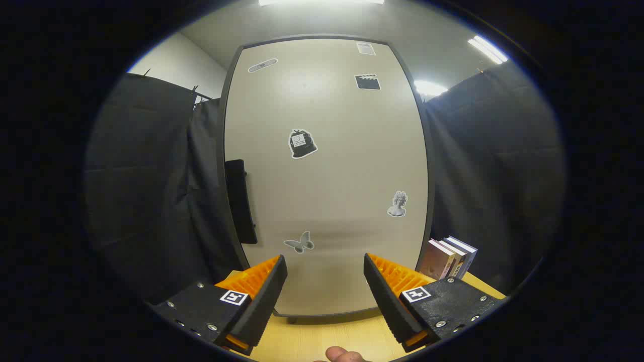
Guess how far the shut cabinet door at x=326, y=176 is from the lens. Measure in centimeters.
Around 24.3 centimeters.
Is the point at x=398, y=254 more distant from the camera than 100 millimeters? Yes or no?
Yes.
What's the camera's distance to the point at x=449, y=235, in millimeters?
Around 681 millimeters.
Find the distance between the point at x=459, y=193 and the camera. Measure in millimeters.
Around 648 millimeters.
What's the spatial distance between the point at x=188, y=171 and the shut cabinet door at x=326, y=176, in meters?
Around 1.054 meters.
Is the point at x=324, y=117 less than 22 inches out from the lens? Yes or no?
Yes.
